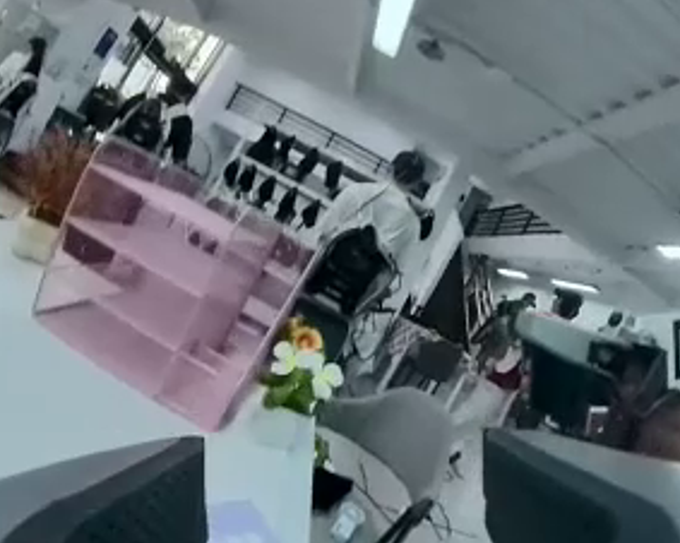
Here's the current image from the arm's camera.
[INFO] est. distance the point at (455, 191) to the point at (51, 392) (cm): 396
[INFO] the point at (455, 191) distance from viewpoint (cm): 381
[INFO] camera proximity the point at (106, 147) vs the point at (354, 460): point at (106, 147)
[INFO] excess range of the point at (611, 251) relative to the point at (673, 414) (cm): 367
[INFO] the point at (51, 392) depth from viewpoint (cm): 33
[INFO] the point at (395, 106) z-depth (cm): 377
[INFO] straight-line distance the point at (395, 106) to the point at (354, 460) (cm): 347
